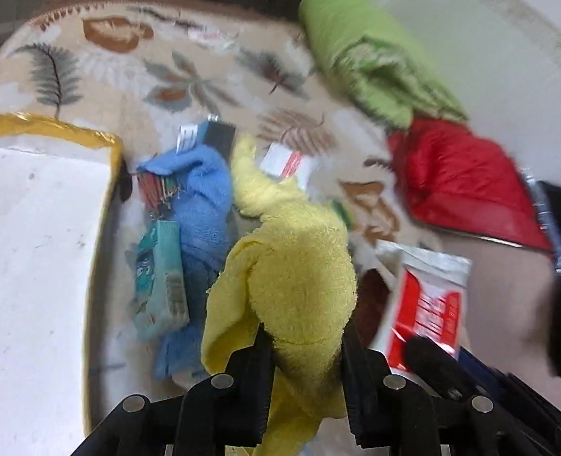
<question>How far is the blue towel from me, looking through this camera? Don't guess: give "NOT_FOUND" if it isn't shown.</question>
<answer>23 cm</answer>
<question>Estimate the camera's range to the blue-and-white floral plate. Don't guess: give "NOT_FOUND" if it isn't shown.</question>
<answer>NOT_FOUND</answer>
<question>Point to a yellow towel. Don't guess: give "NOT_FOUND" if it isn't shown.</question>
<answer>295,279</answer>
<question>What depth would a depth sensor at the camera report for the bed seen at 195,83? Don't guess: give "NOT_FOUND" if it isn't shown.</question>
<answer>36 cm</answer>
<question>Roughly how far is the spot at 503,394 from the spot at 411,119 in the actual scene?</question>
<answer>54 cm</answer>
